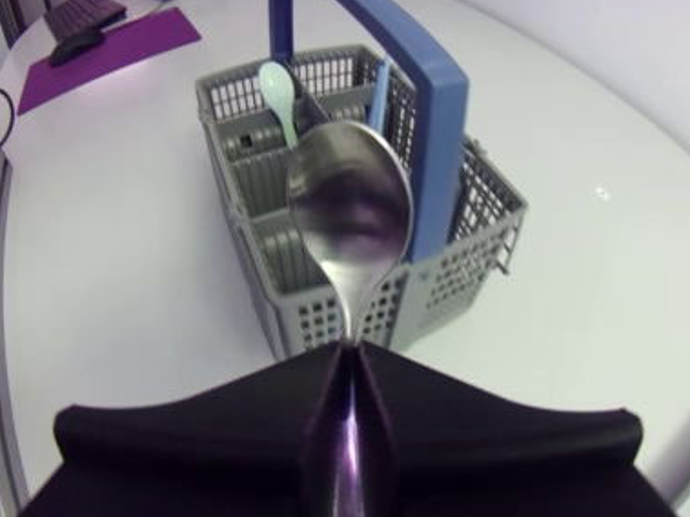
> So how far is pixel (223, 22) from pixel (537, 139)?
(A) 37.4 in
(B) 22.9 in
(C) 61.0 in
(B) 22.9 in
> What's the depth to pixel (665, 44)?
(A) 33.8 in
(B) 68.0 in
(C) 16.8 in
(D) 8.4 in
(C) 16.8 in
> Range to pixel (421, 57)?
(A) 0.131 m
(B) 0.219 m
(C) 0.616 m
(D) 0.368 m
(A) 0.131 m
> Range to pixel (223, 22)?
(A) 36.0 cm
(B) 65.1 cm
(B) 65.1 cm
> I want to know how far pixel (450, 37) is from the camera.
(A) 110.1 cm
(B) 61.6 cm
(B) 61.6 cm
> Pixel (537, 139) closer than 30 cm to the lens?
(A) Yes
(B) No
(B) No
